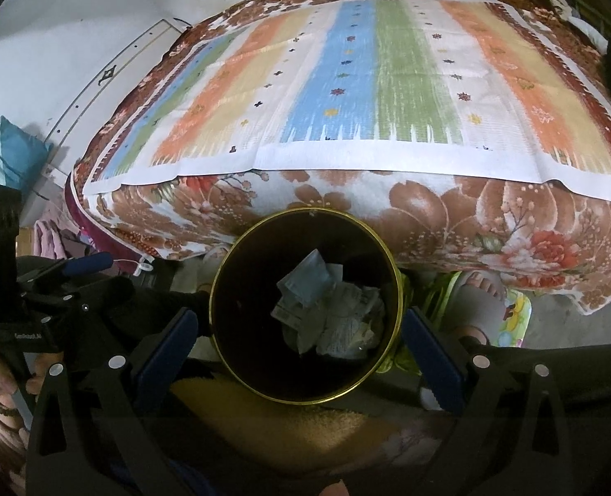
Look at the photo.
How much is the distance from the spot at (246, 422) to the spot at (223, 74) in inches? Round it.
Roughly 29 inches in a straight line.
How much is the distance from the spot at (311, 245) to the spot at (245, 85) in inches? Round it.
Roughly 14 inches in a straight line.
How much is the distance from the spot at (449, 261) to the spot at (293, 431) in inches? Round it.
Roughly 13 inches in a straight line.
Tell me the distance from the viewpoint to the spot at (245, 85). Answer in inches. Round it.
The camera is 17 inches from the spot at (245, 85).
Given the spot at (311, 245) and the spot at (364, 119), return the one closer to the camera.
The nearer one is the spot at (364, 119).
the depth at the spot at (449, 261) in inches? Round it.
14 inches or so.
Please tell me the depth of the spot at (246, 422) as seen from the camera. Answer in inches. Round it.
It's about 11 inches away.
